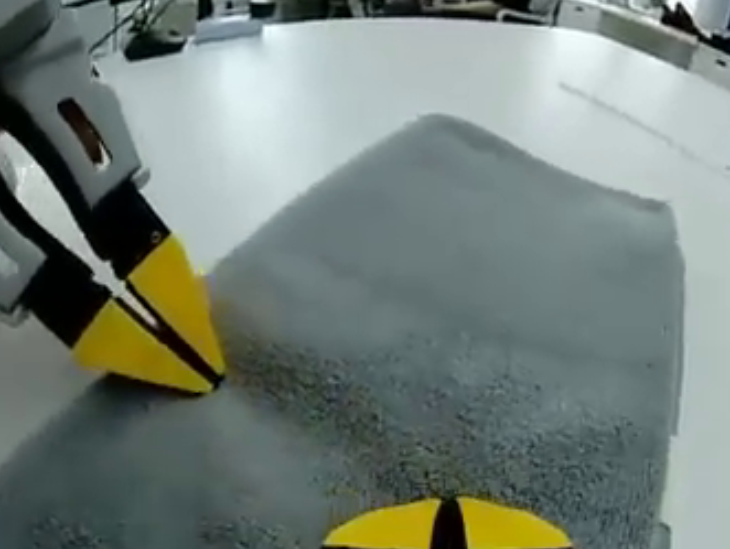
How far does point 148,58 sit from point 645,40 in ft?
10.193

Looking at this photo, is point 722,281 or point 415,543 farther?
point 722,281

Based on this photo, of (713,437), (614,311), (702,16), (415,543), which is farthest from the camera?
(702,16)

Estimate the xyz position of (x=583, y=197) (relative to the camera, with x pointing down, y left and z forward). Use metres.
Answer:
(-0.049, -0.133, 0.262)

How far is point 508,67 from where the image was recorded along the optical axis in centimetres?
53.4

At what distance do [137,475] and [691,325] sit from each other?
0.776 ft

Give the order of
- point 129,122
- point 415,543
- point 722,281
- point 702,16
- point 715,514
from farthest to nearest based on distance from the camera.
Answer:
point 702,16, point 129,122, point 722,281, point 715,514, point 415,543

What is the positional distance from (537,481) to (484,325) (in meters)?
0.069

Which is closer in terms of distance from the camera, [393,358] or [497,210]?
[393,358]

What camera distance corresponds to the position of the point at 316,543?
0.112m

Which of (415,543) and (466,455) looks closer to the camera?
(415,543)

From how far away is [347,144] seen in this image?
0.314 m

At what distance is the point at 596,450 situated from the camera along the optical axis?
0.423 feet

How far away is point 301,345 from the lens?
16.7cm

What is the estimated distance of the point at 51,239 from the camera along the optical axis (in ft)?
0.389

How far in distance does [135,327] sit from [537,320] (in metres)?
0.148

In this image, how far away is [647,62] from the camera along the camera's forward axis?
777 millimetres

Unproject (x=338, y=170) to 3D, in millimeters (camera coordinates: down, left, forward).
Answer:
(-59, 16, 263)

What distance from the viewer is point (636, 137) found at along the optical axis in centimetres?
37.2

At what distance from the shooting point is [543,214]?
9.58 inches

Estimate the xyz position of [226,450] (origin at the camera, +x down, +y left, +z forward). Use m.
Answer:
(0.053, 0.044, 0.132)

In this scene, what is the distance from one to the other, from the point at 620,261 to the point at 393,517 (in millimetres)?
184

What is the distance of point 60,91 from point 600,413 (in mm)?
207
